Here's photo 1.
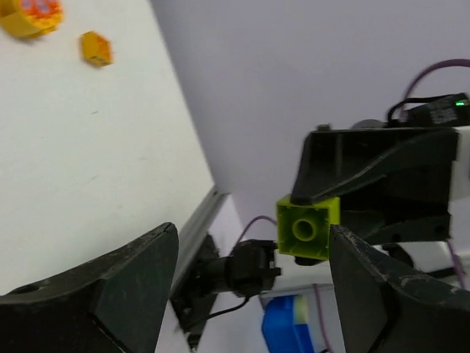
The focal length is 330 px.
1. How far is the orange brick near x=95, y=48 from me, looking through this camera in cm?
41.8 centimetres.
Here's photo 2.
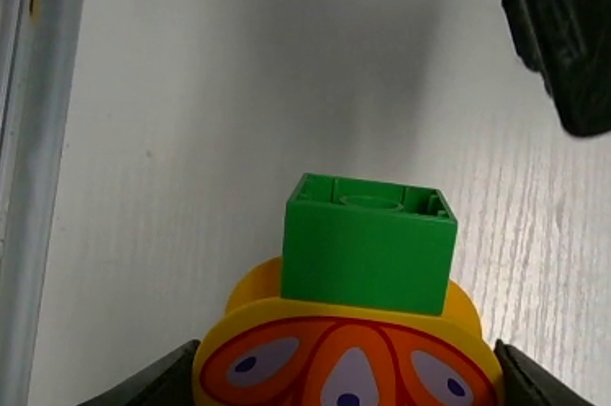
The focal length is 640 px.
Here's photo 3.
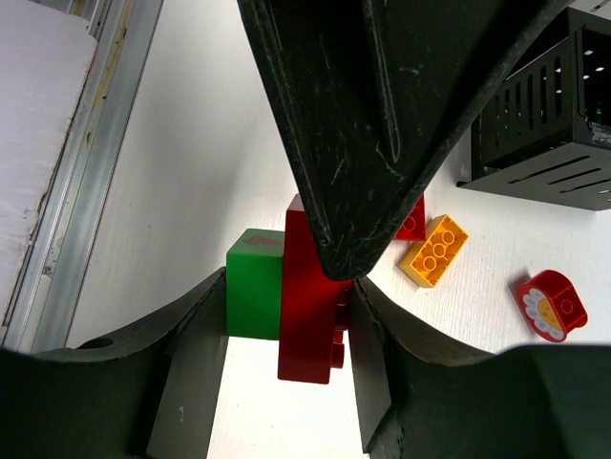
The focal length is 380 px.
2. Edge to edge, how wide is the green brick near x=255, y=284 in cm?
1.9 centimetres.
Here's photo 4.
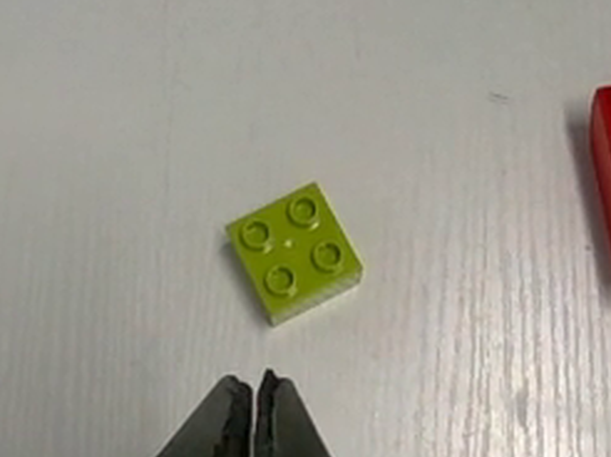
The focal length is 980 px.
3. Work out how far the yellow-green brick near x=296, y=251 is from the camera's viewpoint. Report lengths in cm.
29.6 centimetres.
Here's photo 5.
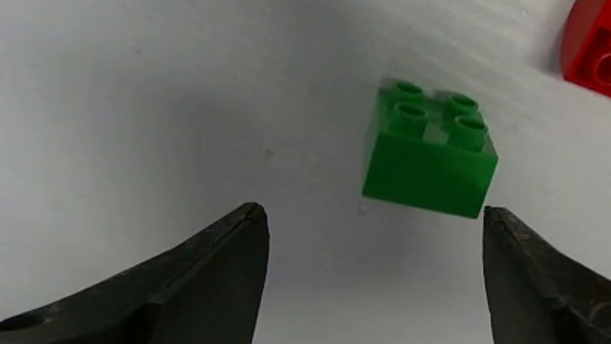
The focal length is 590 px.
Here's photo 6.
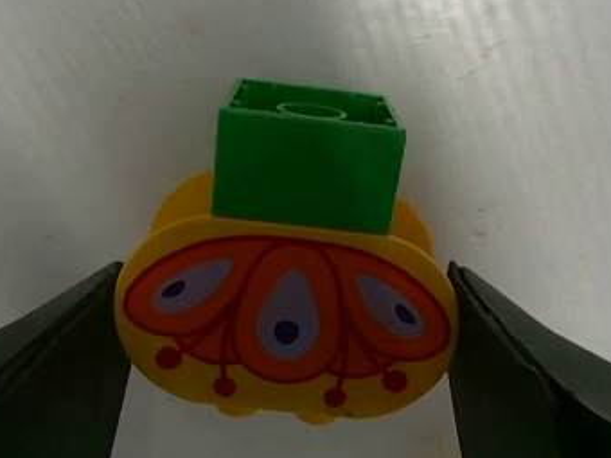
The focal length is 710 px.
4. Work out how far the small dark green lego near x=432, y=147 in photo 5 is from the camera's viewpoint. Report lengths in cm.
14.6 centimetres.
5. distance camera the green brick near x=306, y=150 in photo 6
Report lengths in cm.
11.6 centimetres.
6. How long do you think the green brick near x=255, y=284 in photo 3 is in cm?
4.3 centimetres.
